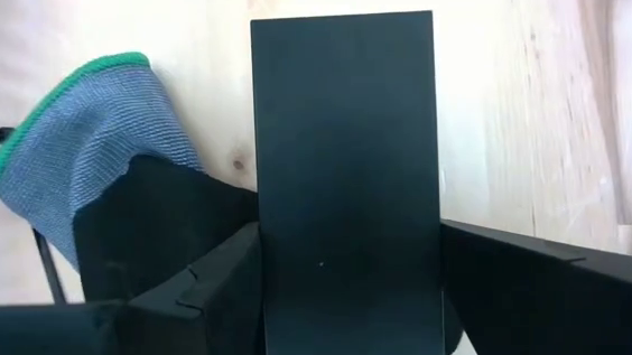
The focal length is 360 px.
Let me know the depth of the point at (474, 155). [inches] Roughly is fine.
approx. 5 inches
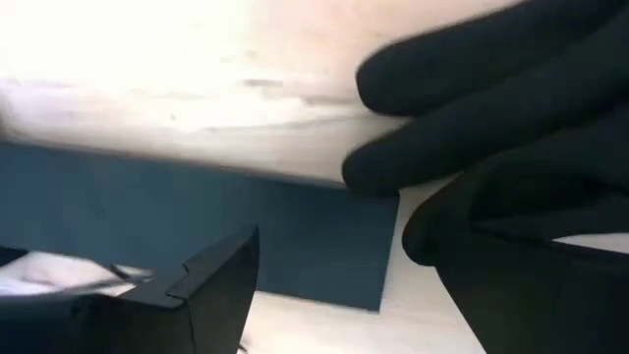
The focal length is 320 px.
Let me know the depth of the point at (395, 81). [inches] Roughly is fine.
approx. 4 inches
